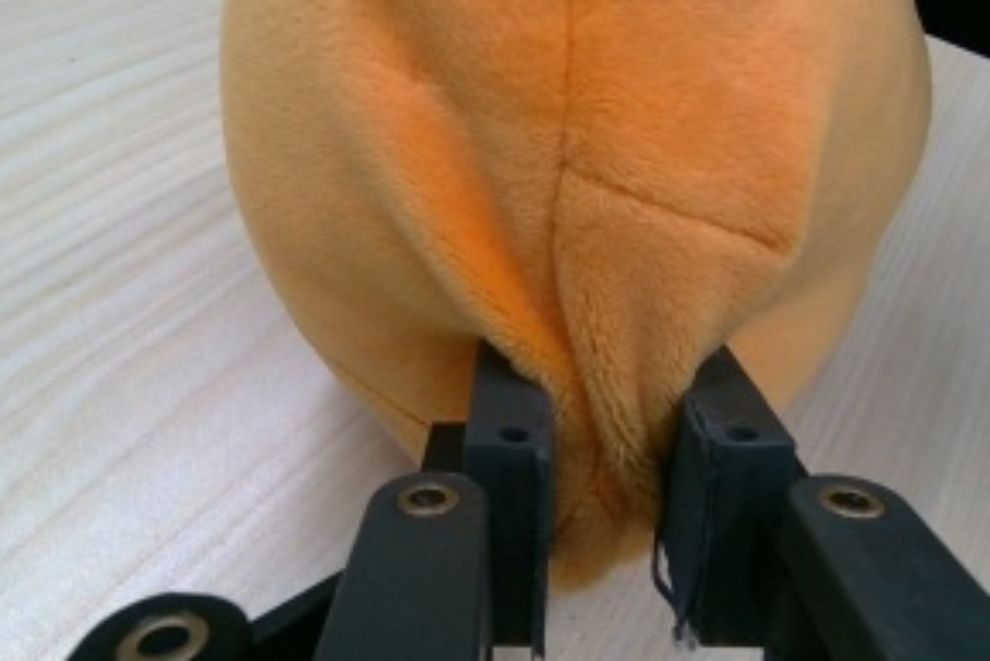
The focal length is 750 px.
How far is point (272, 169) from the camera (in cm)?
8.8
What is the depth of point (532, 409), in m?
0.08
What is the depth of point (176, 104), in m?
0.22
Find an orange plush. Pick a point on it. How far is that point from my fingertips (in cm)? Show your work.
Where the fingertips would meet: at (597, 399), depth ≈ 11.4 cm
Orange plush: at (577, 135), depth ≈ 7.3 cm
Forward = object depth - fingertip depth = 7.3 - 11.4 = -4.1 cm
Right of the fingertips ≈ -0.5 cm
Down from the fingertips ≈ -2.8 cm
Total distance = √(forward² + right² + down²) = √((-4.1)² + (-0.5)² + (-2.8)²) = 5.0 cm
